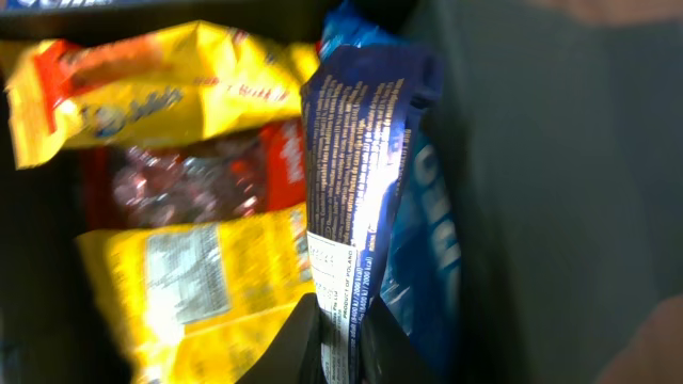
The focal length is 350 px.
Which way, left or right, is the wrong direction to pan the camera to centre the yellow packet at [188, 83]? right
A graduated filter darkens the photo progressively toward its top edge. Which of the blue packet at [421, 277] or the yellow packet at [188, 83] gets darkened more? the yellow packet
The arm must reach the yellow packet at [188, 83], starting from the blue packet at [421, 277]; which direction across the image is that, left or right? left
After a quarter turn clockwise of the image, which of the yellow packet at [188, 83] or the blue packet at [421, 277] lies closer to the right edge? the yellow packet
